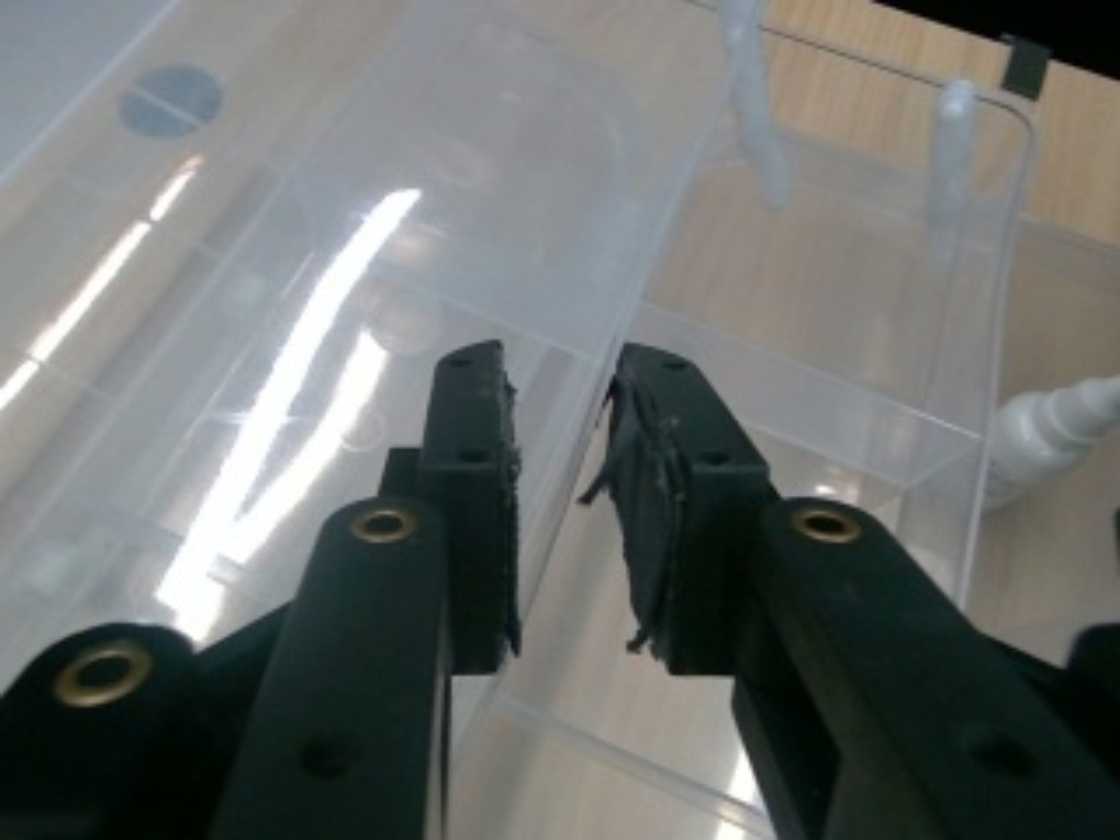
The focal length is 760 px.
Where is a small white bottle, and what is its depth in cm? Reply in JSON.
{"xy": [1058, 428], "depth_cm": 24.9}
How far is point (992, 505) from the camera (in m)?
0.295
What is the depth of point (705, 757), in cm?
26.0
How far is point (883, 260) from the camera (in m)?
0.357
